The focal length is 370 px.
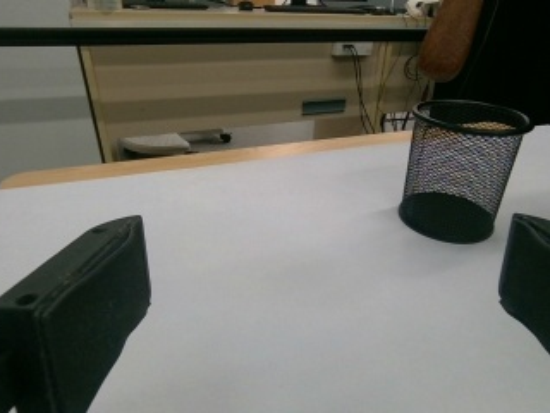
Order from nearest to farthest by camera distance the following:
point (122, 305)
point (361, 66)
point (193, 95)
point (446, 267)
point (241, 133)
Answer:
point (122, 305)
point (446, 267)
point (193, 95)
point (361, 66)
point (241, 133)

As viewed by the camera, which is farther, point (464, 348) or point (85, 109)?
point (85, 109)

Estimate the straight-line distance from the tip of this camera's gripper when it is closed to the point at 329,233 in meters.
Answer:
0.21

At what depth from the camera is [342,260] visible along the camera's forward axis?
0.928 ft

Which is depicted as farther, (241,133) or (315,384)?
(241,133)

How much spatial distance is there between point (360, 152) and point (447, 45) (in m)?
0.25

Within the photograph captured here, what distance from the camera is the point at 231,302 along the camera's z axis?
0.24 metres

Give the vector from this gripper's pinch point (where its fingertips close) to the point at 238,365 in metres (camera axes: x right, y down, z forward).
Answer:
(-0.032, 0.078, 0.088)

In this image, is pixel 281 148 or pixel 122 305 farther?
pixel 281 148

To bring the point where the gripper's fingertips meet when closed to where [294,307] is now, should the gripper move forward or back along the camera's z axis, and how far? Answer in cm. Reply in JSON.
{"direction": "forward", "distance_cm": 12.7}

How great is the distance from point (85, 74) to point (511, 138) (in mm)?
1314

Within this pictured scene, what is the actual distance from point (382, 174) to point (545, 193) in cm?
17.2

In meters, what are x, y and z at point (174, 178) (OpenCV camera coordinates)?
(-0.108, -0.031, 0.406)

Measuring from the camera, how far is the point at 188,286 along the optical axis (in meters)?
0.26

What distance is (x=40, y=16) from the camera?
1.10m

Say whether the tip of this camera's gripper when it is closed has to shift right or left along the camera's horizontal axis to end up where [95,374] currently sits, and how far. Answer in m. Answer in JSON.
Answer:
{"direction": "left", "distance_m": 0.046}

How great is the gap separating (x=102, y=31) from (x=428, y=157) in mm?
934

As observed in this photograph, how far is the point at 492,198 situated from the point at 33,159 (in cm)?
140.2

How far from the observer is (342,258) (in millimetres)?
286

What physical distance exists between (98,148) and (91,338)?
1427 mm

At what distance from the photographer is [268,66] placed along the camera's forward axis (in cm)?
145.4

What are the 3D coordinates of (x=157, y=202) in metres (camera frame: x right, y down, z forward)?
(-0.112, -0.004, 0.360)

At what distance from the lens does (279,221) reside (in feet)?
1.09

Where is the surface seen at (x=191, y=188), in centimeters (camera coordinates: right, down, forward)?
(-8.5, -1.8, 38.5)

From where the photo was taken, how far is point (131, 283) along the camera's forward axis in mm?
83

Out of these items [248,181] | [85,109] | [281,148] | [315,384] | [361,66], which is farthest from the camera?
[361,66]

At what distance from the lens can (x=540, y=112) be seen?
103.1 centimetres
